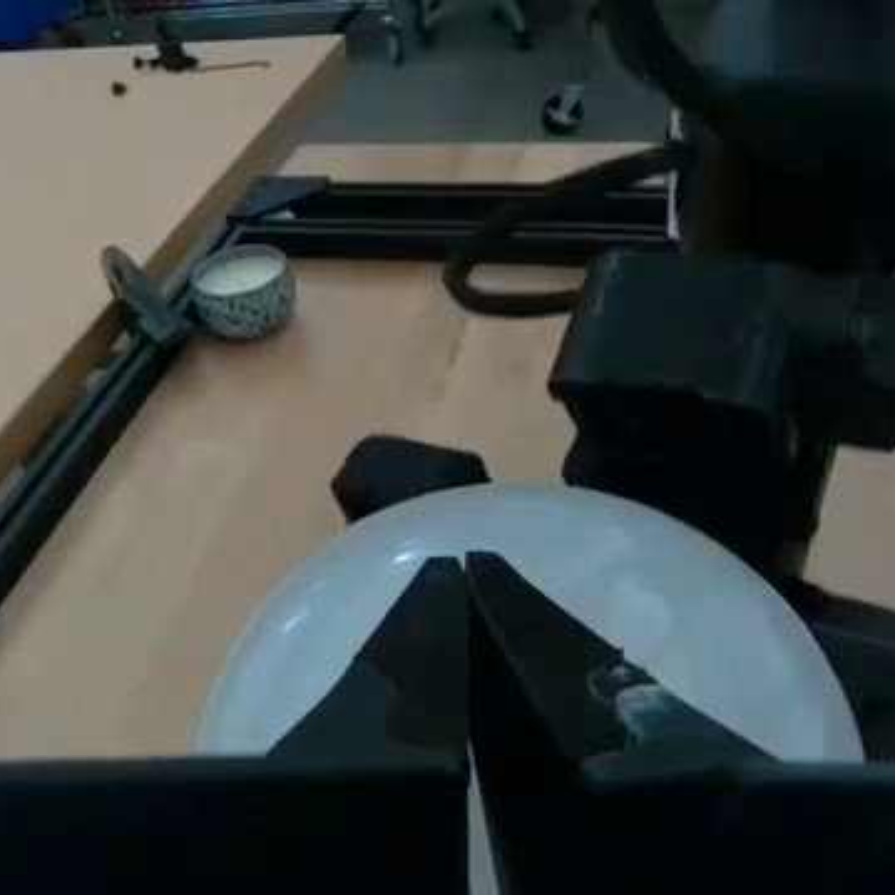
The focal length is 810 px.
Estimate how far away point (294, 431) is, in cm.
37.6
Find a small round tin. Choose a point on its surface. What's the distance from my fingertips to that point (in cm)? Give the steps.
Where the fingertips would meet: at (465, 594), depth ≈ 11.0 cm
Small round tin: at (242, 294), depth ≈ 41.6 cm
Forward = object depth - fingertip depth = 41.6 - 11.0 = 30.6 cm
Right of the fingertips ≈ -8.7 cm
Down from the fingertips ≈ -10.1 cm
Distance = √(forward² + right² + down²) = √(30.6² + (-8.7)² + (-10.1)²) = 33.4 cm
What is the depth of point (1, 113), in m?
0.67
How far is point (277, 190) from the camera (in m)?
0.51
